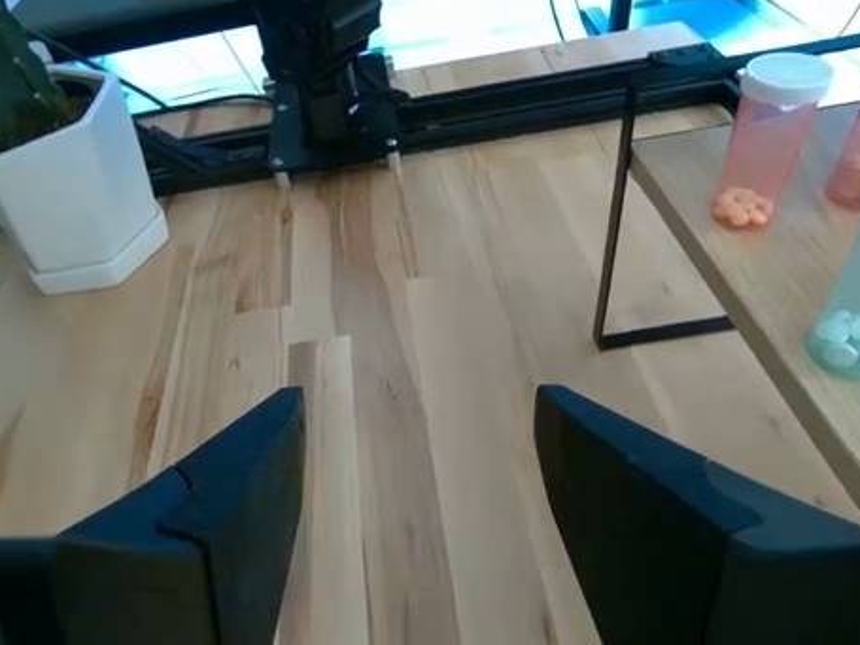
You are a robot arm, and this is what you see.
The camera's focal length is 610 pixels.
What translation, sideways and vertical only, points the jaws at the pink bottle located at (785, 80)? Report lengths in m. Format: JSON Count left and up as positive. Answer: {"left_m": -0.129, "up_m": 0.055}
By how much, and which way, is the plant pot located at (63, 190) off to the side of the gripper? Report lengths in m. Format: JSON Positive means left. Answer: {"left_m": 0.236}
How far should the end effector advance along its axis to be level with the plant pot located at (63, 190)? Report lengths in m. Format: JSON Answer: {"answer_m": 0.349}
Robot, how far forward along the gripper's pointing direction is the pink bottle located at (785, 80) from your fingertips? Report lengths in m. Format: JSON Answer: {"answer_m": 0.121}
